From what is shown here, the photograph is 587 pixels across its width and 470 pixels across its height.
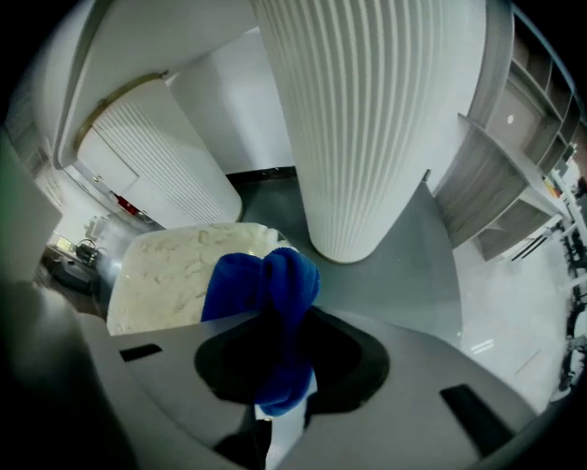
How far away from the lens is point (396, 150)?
0.147 m

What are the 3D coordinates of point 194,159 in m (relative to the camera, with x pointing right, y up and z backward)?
(-0.373, 0.287, -0.431)

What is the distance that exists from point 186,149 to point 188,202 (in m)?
0.199

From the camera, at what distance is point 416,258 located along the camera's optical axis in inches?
17.91

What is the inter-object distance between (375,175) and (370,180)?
0.012 m

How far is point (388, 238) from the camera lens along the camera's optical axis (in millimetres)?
520

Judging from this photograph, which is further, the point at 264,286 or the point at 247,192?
the point at 247,192

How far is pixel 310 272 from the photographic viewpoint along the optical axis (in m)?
0.100

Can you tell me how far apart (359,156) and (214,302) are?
24.5cm

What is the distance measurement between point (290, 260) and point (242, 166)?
2.889 ft

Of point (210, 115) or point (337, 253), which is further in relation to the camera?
point (210, 115)

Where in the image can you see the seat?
(175, 277)

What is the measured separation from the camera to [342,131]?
6.06 inches

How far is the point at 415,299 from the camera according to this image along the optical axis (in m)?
0.387

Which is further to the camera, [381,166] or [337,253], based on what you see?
[337,253]

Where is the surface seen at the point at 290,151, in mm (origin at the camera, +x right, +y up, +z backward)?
(-15, 442, -686)

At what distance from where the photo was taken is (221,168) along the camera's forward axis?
2.667 ft

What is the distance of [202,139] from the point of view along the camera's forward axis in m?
0.630

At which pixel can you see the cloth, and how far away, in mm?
(265, 280), 96 mm
